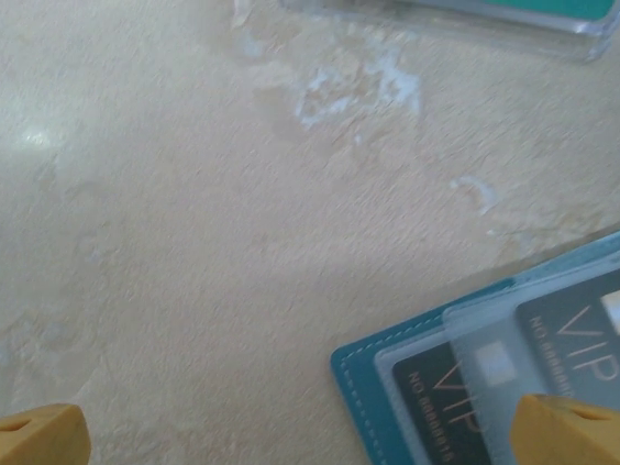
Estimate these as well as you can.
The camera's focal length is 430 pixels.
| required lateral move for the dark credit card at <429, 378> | right |
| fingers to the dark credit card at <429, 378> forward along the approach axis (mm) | 24 |
